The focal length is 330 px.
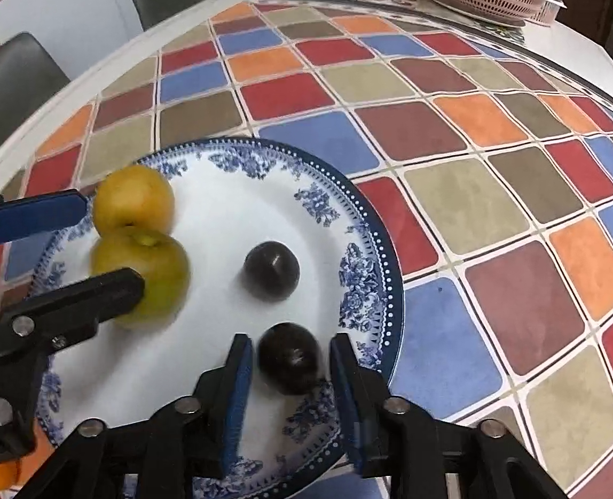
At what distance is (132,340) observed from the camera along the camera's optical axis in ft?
0.48

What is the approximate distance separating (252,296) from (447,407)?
0.355 feet

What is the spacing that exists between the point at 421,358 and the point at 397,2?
1.810 feet

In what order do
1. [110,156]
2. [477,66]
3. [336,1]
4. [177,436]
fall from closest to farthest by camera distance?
[177,436] < [110,156] < [477,66] < [336,1]

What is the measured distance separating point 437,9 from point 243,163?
0.48 m

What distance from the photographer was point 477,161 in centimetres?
20.9

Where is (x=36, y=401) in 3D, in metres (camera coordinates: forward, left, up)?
(0.057, 0.070, -0.040)

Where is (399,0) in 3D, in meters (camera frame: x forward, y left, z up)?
(0.432, -0.166, 0.429)

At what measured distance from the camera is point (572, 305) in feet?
0.49

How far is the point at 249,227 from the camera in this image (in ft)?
0.59

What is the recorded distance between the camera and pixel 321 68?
282 mm

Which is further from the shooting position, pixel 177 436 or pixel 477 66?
pixel 477 66

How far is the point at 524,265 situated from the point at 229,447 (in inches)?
7.11

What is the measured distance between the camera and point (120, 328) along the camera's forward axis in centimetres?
15.1

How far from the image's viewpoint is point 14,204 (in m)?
0.10

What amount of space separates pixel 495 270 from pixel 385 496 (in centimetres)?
13.0

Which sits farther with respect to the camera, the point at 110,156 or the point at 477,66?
the point at 477,66

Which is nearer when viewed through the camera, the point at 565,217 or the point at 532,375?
the point at 532,375

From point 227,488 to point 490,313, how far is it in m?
0.15

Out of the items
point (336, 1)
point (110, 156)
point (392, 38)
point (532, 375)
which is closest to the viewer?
point (532, 375)

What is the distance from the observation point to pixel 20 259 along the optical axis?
0.18m

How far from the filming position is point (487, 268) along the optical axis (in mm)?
165

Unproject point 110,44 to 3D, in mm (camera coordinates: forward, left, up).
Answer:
(743, 600, 646)
